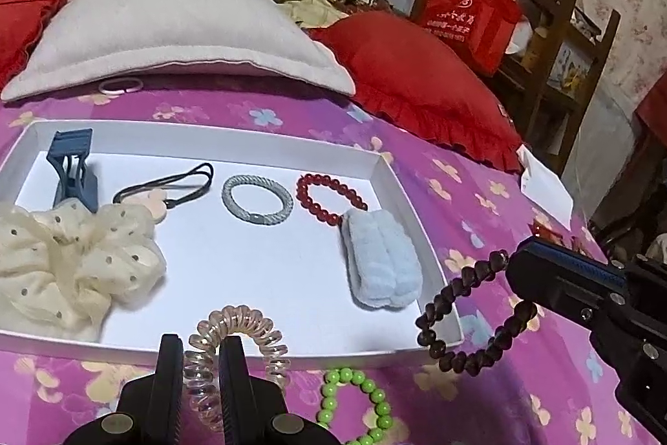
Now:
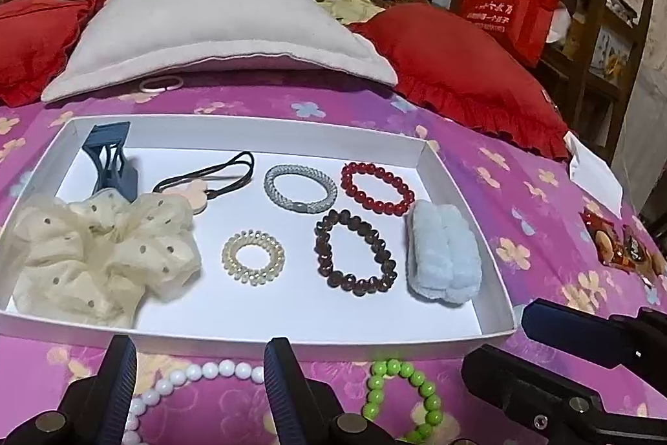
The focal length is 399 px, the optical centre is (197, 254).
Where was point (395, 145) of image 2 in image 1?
[351, 157]
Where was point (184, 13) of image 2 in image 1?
[148, 16]
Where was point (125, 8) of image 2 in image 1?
[89, 5]
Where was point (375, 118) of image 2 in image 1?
[332, 127]
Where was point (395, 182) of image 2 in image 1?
[349, 193]
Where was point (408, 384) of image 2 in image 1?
[359, 391]
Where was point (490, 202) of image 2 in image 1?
[441, 213]
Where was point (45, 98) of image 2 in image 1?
[5, 97]
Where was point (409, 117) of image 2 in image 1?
[364, 127]
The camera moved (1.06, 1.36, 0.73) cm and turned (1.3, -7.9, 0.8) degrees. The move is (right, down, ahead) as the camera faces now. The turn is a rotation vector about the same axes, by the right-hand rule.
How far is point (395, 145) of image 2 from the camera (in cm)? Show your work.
In image 1: (351, 157)
Lens distortion: too large to triangulate
Depth by eye: about 32.8 cm
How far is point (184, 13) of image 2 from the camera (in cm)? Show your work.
In image 1: (148, 16)
Lens distortion: too large to triangulate
Depth by eye: about 40.1 cm
